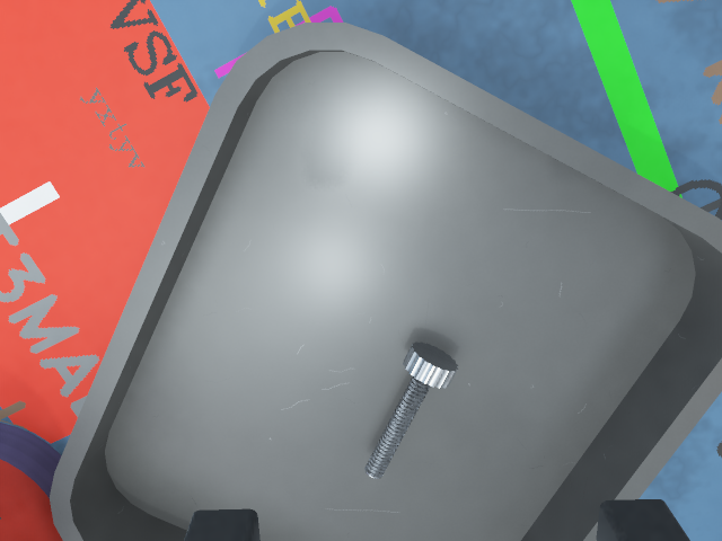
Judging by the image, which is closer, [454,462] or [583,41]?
[583,41]

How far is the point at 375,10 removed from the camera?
8.48 inches

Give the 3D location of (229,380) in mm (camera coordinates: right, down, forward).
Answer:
(-52, 43, 255)

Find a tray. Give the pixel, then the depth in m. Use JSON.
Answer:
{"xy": [373, 262], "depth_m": 0.239}

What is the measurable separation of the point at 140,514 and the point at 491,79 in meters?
0.223

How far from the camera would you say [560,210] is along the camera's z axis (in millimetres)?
231

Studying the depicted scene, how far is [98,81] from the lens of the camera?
0.737ft

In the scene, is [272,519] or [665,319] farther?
[272,519]

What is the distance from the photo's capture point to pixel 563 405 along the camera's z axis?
10.04 inches

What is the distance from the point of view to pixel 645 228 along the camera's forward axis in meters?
0.233

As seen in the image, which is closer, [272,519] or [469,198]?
[469,198]

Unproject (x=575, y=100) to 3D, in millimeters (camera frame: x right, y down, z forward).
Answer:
(74, -58, 223)

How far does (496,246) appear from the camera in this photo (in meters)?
0.236

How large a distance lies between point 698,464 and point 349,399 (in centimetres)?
14.6

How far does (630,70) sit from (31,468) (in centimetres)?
26.3

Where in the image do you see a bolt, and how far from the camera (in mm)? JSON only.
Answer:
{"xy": [425, 374], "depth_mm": 232}

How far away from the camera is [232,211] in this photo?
234mm

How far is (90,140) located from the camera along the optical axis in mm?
231

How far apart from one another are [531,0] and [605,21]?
2.6cm
